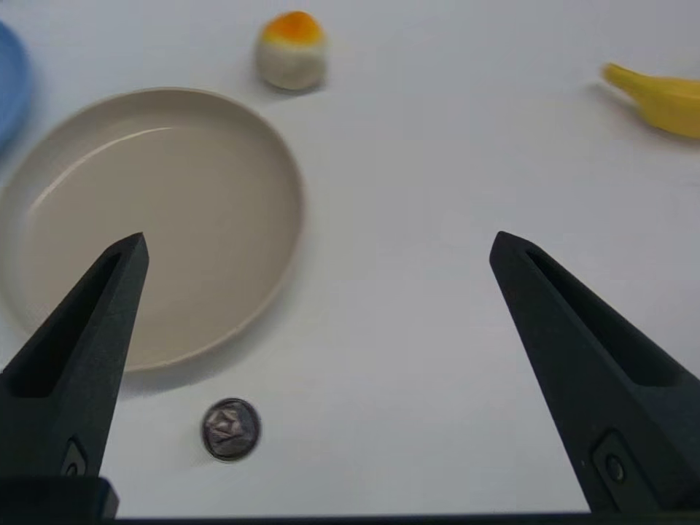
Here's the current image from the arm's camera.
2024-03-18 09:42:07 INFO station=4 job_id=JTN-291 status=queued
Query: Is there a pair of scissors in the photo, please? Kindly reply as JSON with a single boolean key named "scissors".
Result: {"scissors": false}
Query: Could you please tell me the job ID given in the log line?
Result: JTN-291
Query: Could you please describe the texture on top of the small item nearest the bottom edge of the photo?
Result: Crinkled, with raised folds
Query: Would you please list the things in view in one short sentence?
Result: There is a beige round dish, part of a blue object, a rounded white object with an orange and yellow top, a yellow banana-like object, a small dark round object and two black gripper fingers on a white surface.
Query: How far from the camera would you say the object at <230, 429> is, in millimeters?
Result: 273 mm.
